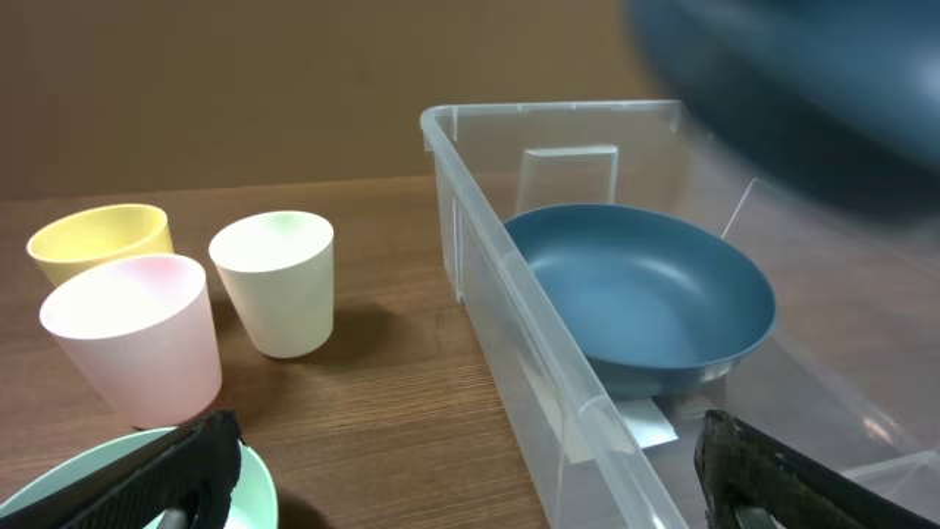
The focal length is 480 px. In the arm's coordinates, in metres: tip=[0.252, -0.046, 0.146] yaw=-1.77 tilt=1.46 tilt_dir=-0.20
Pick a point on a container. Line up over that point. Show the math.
Container: pixel (833, 388)
Spot straight below the gripper: below the picture
Offset right in the picture ≈ 0.253 m
Offset up in the picture ≈ 0.164 m
Picture right, in the arm's axes = (cos(yaw), sin(yaw)) = (cos(-1.77), sin(-1.77)) = (-0.198, -0.980)
Picture up, in the arm's axes = (-sin(yaw), cos(yaw)) = (0.980, -0.198)
Move = offset right · picture right + offset up · picture up = 0.253 · (-0.198, -0.980) + 0.164 · (0.980, -0.198) = (0.111, -0.280) m
New position = tip + move = (0.252, -0.046) + (0.111, -0.280) = (0.363, -0.326) m
Distance to move = √(0.111² + (-0.280)²) = 0.301 m
Lined up before the move (within 0.02 m)? 0.301 ≥ 0.02, so no
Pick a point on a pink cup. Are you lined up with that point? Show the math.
Pink cup: pixel (125, 315)
Spot straight below the gripper: below the picture
Offset right in the picture ≈ -0.202 m
Offset up in the picture ≈ 0.159 m
Picture right, in the arm's axes = (cos(yaw), sin(yaw)) = (cos(-1.77), sin(-1.77)) = (-0.198, -0.980)
Picture up, in the arm's axes = (-sin(yaw), cos(yaw)) = (0.980, -0.198)
Move = offset right · picture right + offset up · picture up = -0.202 · (-0.198, -0.980) + 0.159 · (0.980, -0.198) = (0.196, 0.166) m
New position = tip + move = (0.252, -0.046) + (0.196, 0.166) = (0.448, 0.120) m
Distance to move = √(0.196² + 0.166²) = 0.257 m
Lined up (within 0.02 m)? 0.257 ≥ 0.02, so no
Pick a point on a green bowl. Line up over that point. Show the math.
Green bowl: pixel (250, 487)
Spot straight below the gripper: below the picture
Offset right in the picture ≈ -0.097 m
Offset up in the picture ≈ 0.068 m
Picture right, in the arm's axes = (cos(yaw), sin(yaw)) = (cos(-1.77), sin(-1.77)) = (-0.198, -0.980)
Picture up, in the arm's axes = (-sin(yaw), cos(yaw)) = (0.980, -0.198)
Move = offset right · picture right + offset up · picture up = -0.097 · (-0.198, -0.980) + 0.068 · (0.980, -0.198) = (0.086, 0.082) m
New position = tip + move = (0.252, -0.046) + (0.086, 0.082) = (0.338, 0.036) m
Distance to move = √(0.086² + 0.082²) = 0.119 m
Lined up before the move (within 0.02 m)? 0.119 ≥ 0.02, so no
